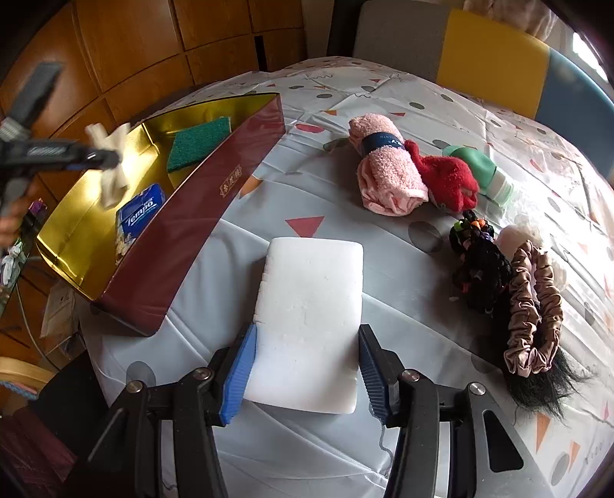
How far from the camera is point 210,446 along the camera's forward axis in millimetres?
44

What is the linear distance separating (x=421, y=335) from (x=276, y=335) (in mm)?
86

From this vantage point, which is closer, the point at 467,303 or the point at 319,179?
the point at 467,303

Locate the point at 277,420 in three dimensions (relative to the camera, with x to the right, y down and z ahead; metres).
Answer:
(-0.015, 0.081, 0.106)

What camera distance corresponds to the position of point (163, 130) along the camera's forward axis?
0.299 m

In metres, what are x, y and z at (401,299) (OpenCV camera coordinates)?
(0.060, 0.020, 0.139)

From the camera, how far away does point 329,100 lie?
1.037ft

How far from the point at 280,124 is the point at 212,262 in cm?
18.5

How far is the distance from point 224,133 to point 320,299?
7.94 inches

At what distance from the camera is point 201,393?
0.066 meters

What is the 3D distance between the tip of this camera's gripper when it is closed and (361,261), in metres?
0.050

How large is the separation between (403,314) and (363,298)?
0.027 m

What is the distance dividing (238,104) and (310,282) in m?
0.262

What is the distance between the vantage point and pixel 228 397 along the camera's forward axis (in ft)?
0.226

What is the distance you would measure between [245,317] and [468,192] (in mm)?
193

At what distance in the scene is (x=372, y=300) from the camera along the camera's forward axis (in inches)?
5.48

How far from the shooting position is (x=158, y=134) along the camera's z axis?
30.5 centimetres

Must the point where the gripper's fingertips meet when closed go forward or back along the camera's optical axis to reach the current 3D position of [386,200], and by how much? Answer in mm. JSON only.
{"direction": "forward", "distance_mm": 30}

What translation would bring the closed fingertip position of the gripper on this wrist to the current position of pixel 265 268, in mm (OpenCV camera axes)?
(-24, -36, 5)

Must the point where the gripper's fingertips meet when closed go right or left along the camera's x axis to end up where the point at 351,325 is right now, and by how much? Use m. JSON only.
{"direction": "right", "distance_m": 0.021}

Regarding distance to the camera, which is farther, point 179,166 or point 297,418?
point 179,166

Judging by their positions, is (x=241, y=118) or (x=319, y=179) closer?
(x=319, y=179)

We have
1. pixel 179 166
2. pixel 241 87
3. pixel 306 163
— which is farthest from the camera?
pixel 241 87

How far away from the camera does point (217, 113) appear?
0.260 metres

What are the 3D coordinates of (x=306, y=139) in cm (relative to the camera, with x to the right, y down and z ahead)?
(0.1, -14.8, 24.5)

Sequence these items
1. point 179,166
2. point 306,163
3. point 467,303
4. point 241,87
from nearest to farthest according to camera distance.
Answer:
1. point 467,303
2. point 179,166
3. point 306,163
4. point 241,87

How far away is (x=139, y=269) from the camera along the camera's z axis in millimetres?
111
